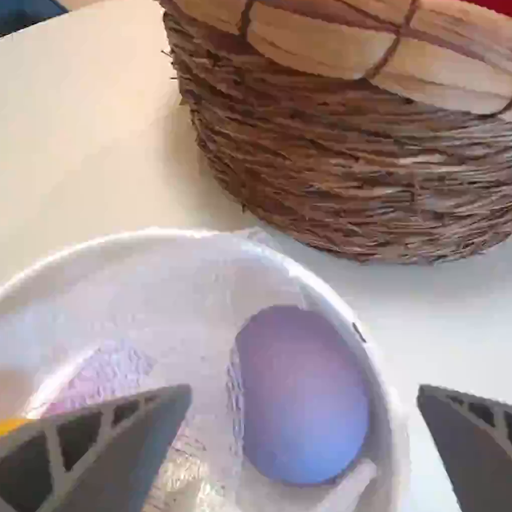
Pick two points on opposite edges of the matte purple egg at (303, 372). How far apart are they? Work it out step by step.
Physical span ~ 5.5 cm
Opposite edges: (299, 307), (312, 486)
Span in the image = sqrt((312 - 299)**2 + (486 - 307)**2) = 179 px
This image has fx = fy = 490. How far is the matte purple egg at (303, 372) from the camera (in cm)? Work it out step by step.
Depth = focal length * physical span / span in the image = 490 * 5.5 / 179 = 15.1 cm
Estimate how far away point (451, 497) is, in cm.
17.7
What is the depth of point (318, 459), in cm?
14.1
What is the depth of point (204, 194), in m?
0.245
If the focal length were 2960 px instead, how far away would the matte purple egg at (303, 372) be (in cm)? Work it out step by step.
Depth = focal length * physical span / span in the image = 2960 * 5.5 / 179 = 90.9 cm
